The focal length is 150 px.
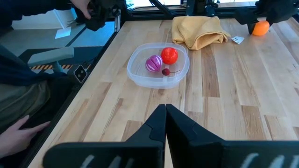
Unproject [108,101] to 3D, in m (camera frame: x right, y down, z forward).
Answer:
(-0.122, 0.047, 0.424)

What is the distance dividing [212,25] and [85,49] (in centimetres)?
186.5

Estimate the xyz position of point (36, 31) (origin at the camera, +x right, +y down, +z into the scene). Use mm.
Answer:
(-2128, -988, 2780)

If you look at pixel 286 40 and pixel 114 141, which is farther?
pixel 286 40

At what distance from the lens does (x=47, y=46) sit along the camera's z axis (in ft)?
7.620

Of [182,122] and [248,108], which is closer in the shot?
[182,122]

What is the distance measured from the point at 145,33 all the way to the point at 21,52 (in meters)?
2.535

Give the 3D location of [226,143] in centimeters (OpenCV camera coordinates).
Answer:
(1.7, 1.4, 3.5)

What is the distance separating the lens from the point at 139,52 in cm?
55.5

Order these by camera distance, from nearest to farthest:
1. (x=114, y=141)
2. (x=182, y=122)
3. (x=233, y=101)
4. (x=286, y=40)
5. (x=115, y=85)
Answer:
(x=182, y=122), (x=114, y=141), (x=233, y=101), (x=115, y=85), (x=286, y=40)

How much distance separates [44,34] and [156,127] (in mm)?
3333

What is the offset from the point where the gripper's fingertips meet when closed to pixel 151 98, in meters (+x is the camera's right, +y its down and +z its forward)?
(-0.013, 0.022, 0.304)

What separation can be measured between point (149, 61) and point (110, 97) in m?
0.153

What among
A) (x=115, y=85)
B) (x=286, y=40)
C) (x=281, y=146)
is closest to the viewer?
(x=281, y=146)

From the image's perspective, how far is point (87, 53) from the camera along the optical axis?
1960 millimetres

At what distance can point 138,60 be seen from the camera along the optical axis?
532 millimetres

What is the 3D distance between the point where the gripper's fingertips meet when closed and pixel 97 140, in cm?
29.3

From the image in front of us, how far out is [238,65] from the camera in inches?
18.37

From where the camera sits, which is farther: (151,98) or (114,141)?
(151,98)

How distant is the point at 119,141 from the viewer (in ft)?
1.106

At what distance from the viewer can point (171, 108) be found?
95mm

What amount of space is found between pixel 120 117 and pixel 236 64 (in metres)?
0.385

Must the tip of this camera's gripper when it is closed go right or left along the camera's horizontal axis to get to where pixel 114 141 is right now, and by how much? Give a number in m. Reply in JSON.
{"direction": "left", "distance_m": 0.095}

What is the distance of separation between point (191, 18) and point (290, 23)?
15.27 inches

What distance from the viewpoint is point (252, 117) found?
1.133ft

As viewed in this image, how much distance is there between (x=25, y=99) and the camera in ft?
1.495

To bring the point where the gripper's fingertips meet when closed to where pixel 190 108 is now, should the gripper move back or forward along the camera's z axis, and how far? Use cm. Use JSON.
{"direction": "forward", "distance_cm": 27.2}
